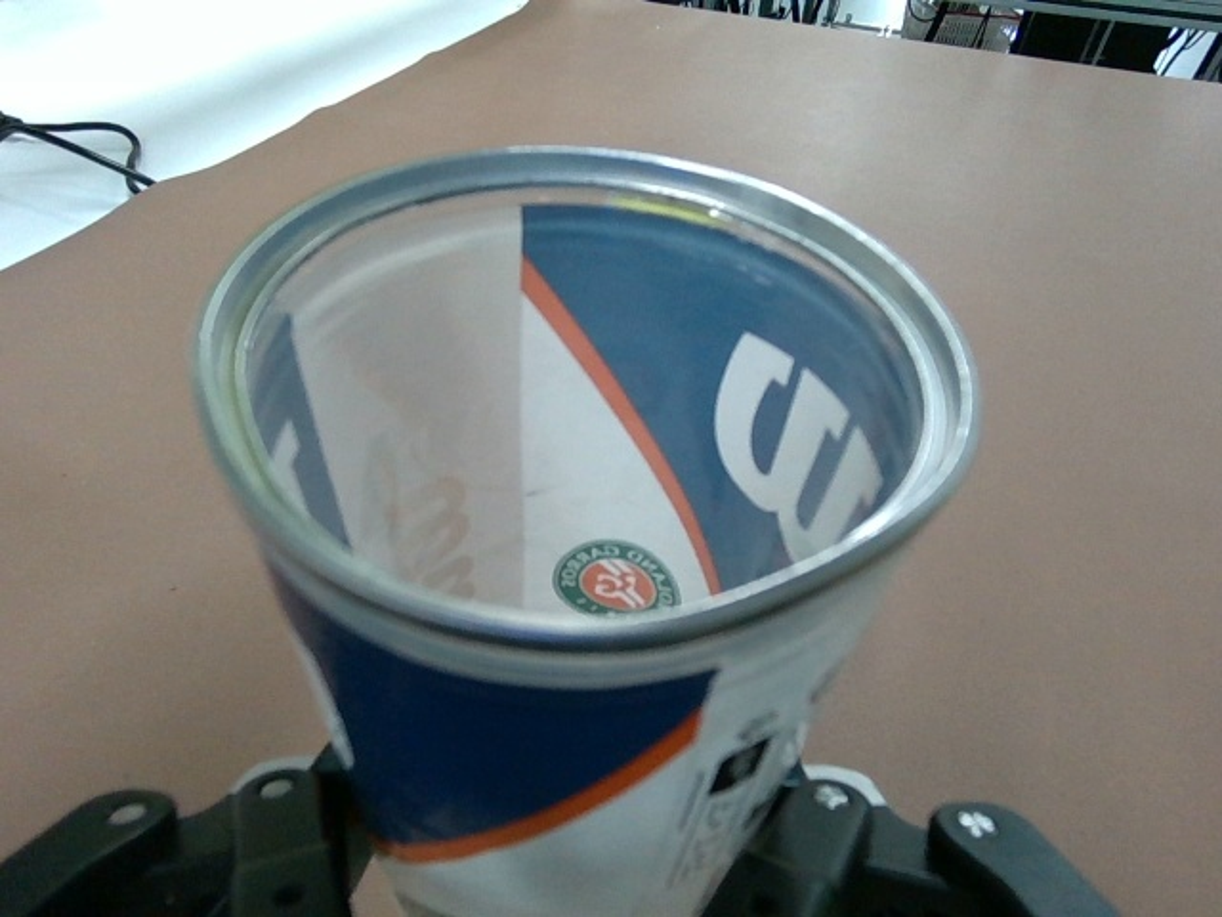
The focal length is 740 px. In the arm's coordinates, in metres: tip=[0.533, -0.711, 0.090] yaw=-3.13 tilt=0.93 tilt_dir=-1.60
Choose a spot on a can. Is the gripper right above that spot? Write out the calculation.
Can: pixel (592, 497)
Where the gripper would land: (572, 886)
Gap right in the picture ≈ 0.004 m
Gap up in the picture ≈ 0.043 m
Picture right, in the arm's axes = (cos(yaw), sin(yaw)) = (cos(-3.13), sin(-3.13)) = (-1.000, -0.012)
Picture up, in the arm's axes = (-sin(yaw), cos(yaw)) = (0.012, -1.000)
Move = gap right × picture right + gap up × picture up = 0.004 × (-1.000, -0.012) + 0.043 × (0.012, -1.000) = (-0.003, -0.043) m
New position = tip + move = (0.533, -0.711) + (-0.003, -0.043) = (0.530, -0.754) m
Distance to move = √((-0.003)² + (-0.043)²) = 0.043 m
Lined up (within 0.02 m)? 0.043 ≥ 0.02, so no
